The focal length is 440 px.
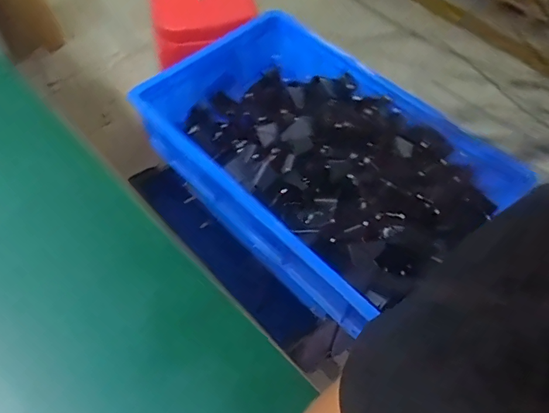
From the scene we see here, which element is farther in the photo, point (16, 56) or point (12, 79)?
point (16, 56)

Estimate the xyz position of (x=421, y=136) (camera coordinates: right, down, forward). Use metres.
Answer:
(0.266, -0.126, 0.796)

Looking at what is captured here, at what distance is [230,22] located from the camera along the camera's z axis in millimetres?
1206

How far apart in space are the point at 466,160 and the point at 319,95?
285 millimetres

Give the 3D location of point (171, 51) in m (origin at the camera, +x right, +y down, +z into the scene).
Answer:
(-0.290, -0.435, 1.250)

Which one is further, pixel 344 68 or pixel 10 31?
pixel 10 31

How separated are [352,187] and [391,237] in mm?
99

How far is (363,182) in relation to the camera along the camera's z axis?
710 millimetres

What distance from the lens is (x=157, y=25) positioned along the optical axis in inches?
47.81

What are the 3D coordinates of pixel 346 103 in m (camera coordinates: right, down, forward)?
(0.132, -0.187, 0.804)

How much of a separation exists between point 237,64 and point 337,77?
220 mm

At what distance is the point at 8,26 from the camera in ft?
4.63

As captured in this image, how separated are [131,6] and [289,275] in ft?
4.92

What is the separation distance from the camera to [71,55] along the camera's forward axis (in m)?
1.52

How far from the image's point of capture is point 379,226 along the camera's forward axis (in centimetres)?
69.4

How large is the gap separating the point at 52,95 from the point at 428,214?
1.37 m

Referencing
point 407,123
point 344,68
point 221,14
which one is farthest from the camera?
point 221,14

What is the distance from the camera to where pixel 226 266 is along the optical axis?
0.92m

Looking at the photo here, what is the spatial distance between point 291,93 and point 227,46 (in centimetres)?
19.4

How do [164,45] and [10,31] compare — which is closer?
[164,45]

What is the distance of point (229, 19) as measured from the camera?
120.0 centimetres

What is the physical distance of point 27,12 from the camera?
1381mm

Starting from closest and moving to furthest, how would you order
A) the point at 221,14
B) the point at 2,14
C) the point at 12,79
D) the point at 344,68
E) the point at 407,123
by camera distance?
1. the point at 12,79
2. the point at 407,123
3. the point at 344,68
4. the point at 221,14
5. the point at 2,14
